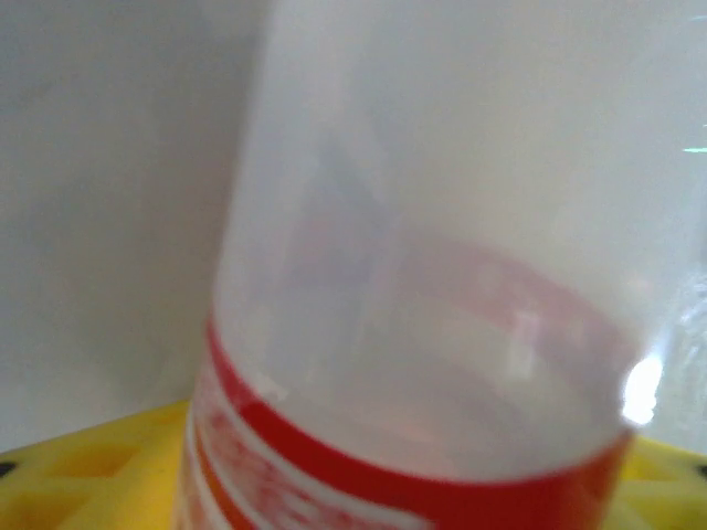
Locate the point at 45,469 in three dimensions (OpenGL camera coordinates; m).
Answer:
(-0.045, -0.030, -0.063)

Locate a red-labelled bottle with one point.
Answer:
[442, 275]

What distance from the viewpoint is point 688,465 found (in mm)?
68

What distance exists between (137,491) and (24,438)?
0.225 feet

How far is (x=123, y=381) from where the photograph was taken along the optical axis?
96mm

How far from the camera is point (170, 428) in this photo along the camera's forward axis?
0.075 meters

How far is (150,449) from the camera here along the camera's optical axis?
69 mm

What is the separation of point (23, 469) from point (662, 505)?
0.090m

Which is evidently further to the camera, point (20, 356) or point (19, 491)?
point (20, 356)

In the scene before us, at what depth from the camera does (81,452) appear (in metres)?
0.070

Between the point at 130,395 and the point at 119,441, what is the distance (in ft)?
0.093

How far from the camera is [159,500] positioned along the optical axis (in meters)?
0.065

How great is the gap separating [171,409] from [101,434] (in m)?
0.013

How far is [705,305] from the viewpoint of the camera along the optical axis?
152mm

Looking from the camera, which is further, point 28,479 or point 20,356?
point 20,356

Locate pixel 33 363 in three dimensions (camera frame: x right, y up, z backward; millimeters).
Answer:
(-66, -20, -89)

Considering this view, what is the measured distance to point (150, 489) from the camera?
6.3 cm
